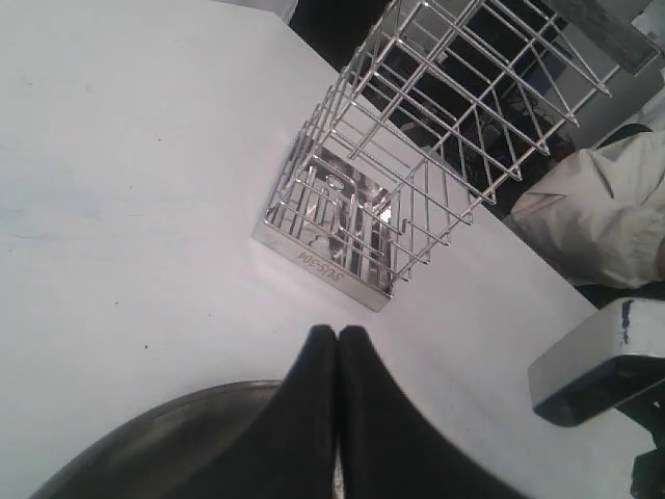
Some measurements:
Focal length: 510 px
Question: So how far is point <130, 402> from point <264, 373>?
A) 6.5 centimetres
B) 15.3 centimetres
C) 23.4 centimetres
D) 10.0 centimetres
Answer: A

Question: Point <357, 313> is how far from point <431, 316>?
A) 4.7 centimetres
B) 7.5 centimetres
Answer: B

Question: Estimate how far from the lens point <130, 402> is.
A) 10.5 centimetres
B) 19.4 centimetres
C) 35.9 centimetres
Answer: B

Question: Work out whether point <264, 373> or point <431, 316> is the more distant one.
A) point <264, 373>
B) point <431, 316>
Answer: B

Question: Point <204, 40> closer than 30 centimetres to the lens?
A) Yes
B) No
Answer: B

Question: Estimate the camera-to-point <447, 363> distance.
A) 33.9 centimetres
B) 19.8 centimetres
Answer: A

